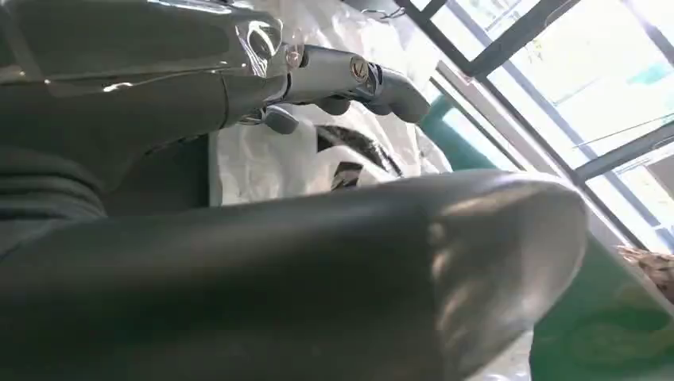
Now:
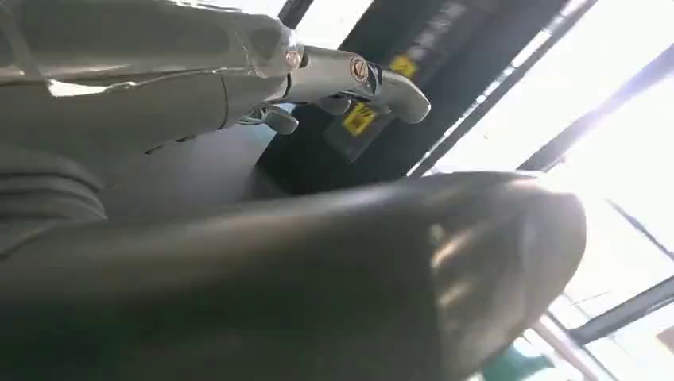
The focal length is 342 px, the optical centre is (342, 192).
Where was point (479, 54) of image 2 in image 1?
out of view
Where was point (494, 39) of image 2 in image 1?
out of view
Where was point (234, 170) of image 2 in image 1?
out of view
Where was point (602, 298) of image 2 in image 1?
[612, 138]
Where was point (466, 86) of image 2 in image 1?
out of view
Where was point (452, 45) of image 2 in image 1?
out of view
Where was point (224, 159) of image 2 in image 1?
out of view
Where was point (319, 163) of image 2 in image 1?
out of view
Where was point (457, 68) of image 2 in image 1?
out of view
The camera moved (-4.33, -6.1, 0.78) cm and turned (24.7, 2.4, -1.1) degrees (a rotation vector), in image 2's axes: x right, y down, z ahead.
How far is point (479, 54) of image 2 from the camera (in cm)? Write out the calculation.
In image 1: out of view, so can't triangulate
Depth: about 32.0 cm
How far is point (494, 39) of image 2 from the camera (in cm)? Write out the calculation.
In image 1: out of view, so can't triangulate
Depth: about 31.3 cm
